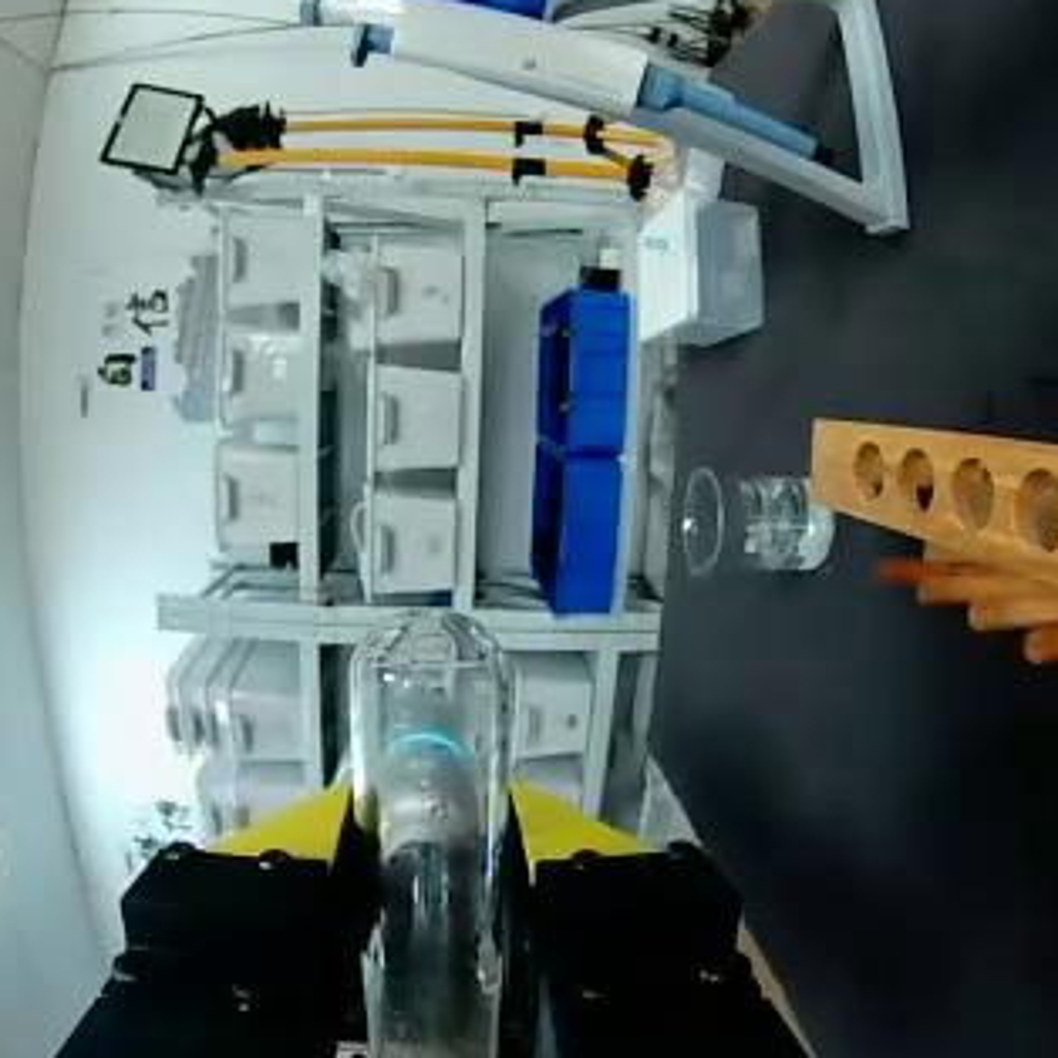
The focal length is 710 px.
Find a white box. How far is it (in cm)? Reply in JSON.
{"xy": [416, 409], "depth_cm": 174.0}
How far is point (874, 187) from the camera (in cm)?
28.5
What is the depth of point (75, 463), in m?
2.414
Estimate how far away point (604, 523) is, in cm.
179.2
